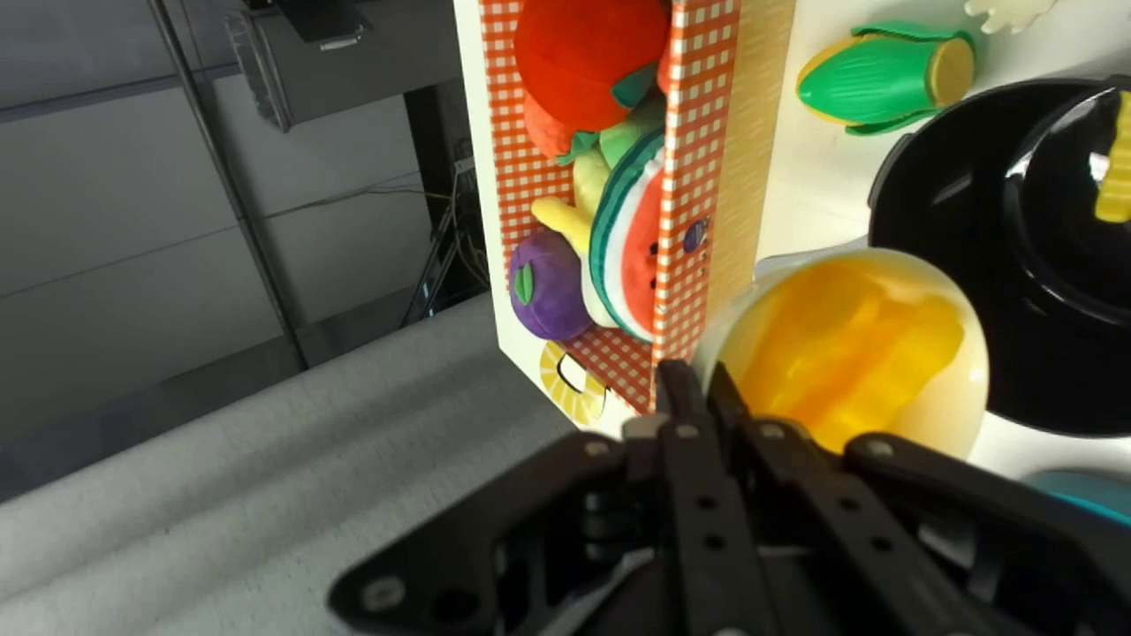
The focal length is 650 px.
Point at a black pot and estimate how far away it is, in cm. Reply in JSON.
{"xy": [936, 189], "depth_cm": 25.8}
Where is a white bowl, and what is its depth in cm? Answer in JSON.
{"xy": [963, 403], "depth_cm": 18.7}
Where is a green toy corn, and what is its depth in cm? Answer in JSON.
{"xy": [893, 79], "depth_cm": 26.9}
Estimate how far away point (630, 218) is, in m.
0.36
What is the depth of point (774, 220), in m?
0.41
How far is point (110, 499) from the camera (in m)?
1.53
